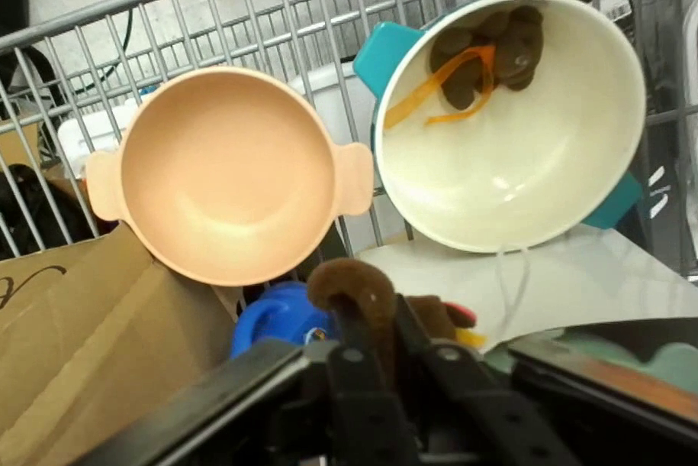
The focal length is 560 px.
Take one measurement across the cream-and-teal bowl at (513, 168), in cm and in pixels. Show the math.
Physical span ≈ 12.5 cm
Opposite edges: (373, 152), (645, 94)
Apparent span = √((645 - 373)² + (152 - 94)²) = 278 px
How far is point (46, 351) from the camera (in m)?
0.227
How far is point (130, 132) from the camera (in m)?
0.295
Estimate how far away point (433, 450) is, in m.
0.123
